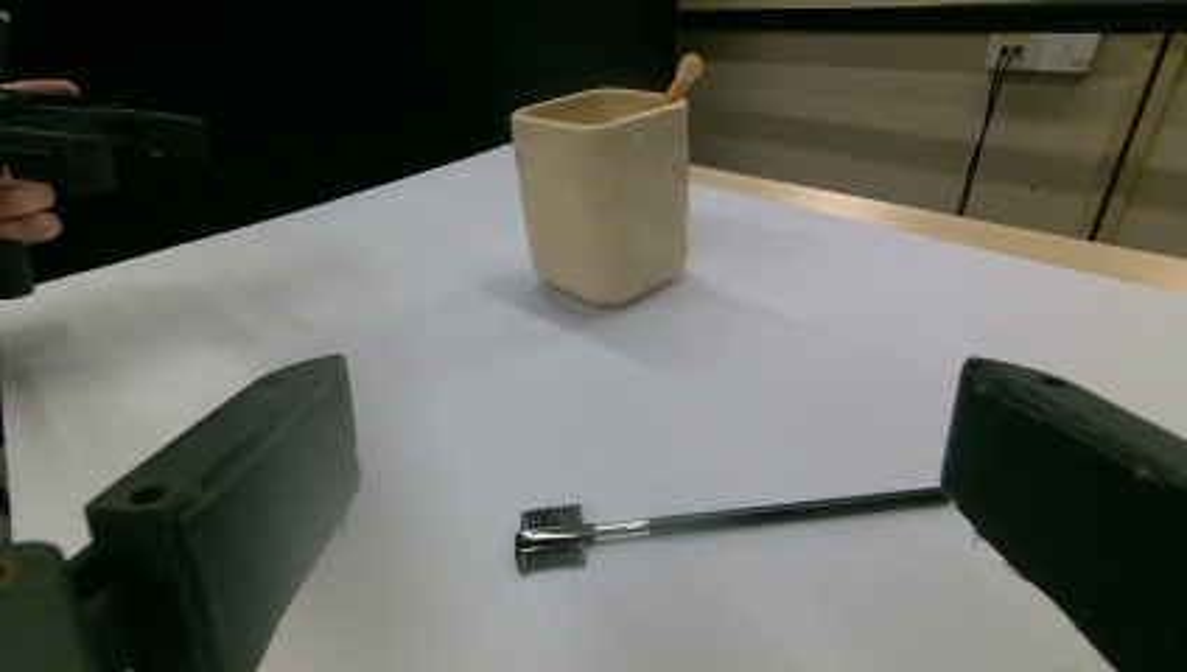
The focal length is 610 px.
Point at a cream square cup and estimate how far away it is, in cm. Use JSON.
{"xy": [600, 141], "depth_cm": 31.0}
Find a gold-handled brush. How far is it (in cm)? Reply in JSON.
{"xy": [690, 68], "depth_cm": 33.3}
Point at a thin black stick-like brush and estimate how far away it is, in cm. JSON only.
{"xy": [555, 539], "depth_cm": 22.1}
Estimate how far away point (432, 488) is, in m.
0.255
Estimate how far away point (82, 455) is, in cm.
29.3
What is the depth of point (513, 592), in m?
0.209
